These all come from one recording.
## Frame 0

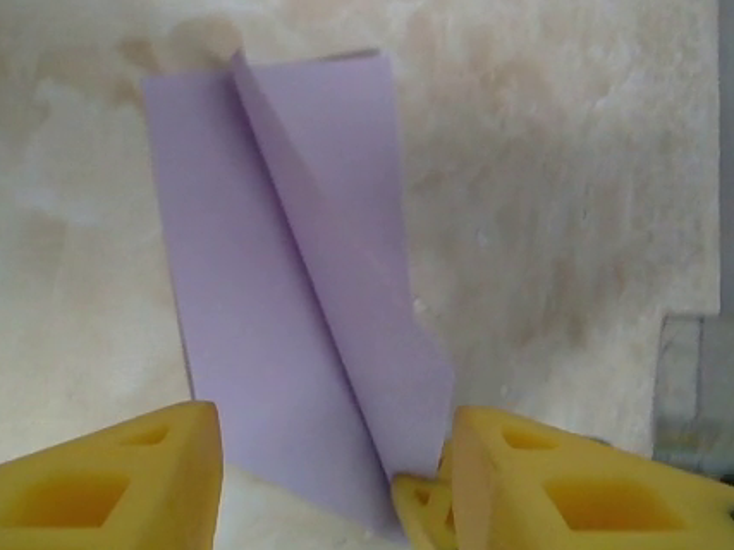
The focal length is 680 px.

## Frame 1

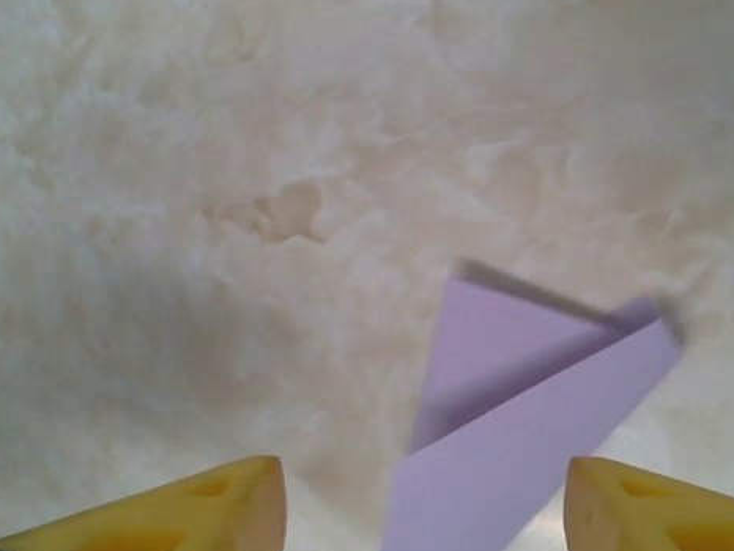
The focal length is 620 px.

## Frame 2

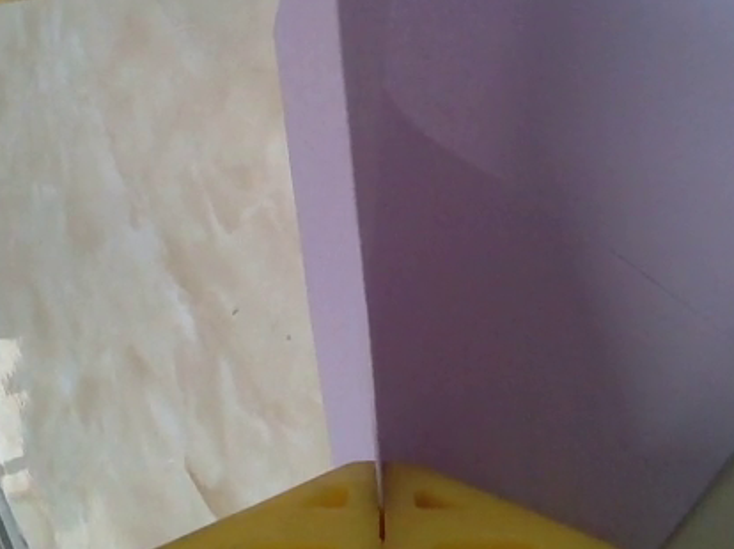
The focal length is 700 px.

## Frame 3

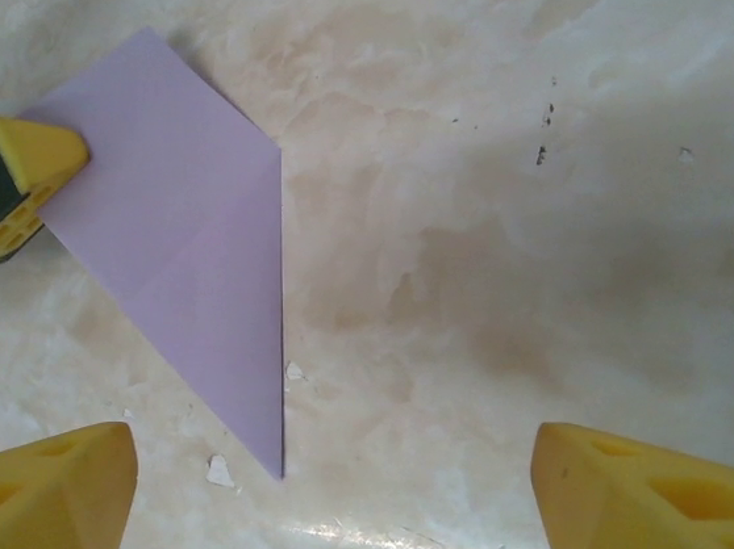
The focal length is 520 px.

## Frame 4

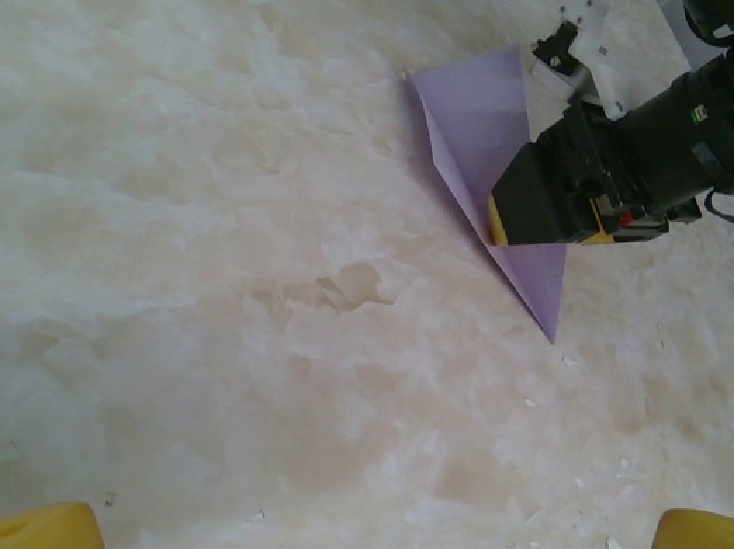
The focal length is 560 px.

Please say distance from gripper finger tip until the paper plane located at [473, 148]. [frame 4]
0.35 m
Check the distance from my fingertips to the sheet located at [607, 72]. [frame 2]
0.06 m
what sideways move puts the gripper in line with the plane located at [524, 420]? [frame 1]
right 0.03 m
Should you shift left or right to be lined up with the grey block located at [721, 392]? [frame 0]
right
